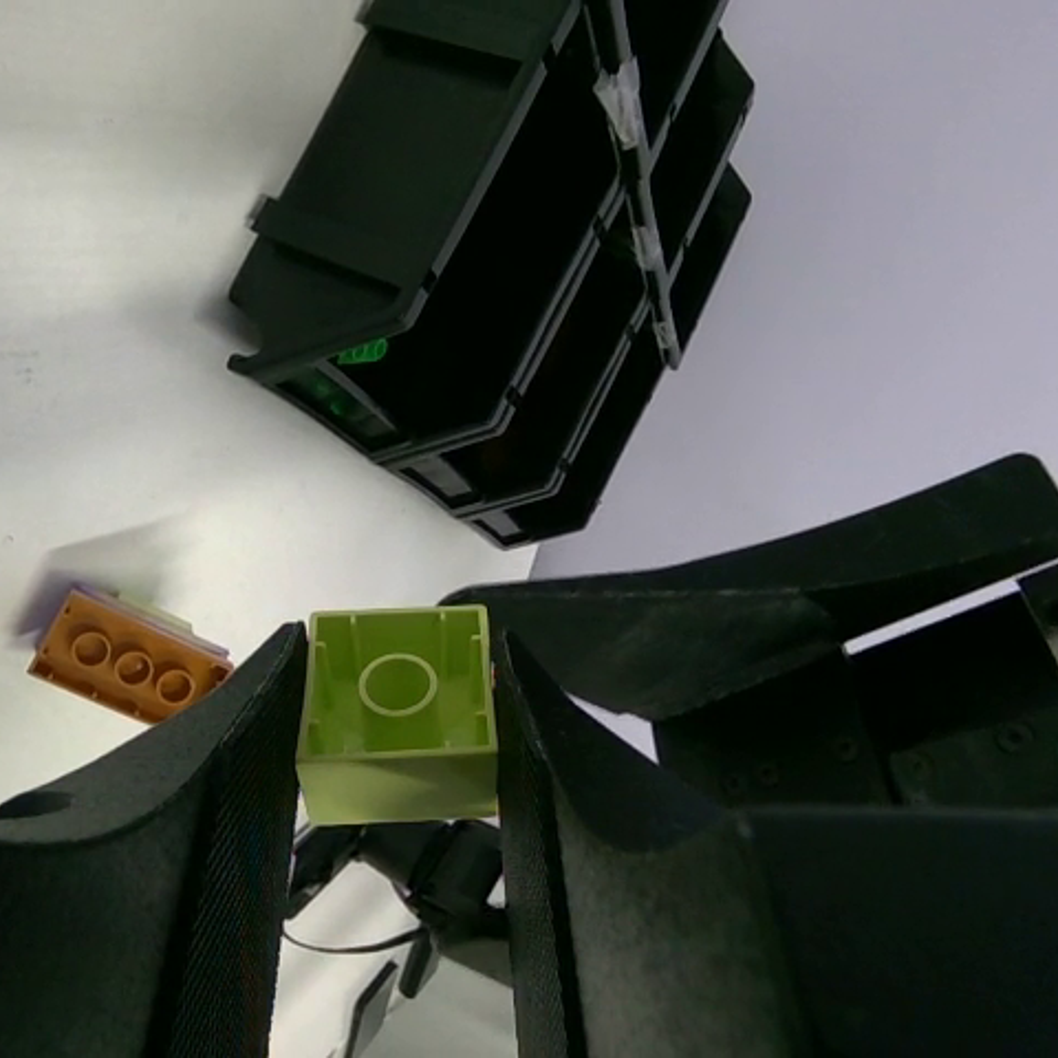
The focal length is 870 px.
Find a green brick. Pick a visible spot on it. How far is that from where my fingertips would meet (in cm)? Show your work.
Where the fingertips would meet: at (401, 637), depth ≈ 14.9 cm
Green brick: at (397, 748), depth ≈ 13.1 cm
Ahead = object depth − fingertip depth = 13.1 − 14.9 = -1.8 cm
Right of the fingertips ≈ 0.0 cm
Down from the fingertips ≈ 1.5 cm
Straight-line distance = √(ahead² + right² + down²) = √((-1.8)² + 0.0² + 1.5²) = 2.3 cm
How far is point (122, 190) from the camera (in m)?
0.269
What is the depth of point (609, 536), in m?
0.813
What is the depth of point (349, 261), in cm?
30.1
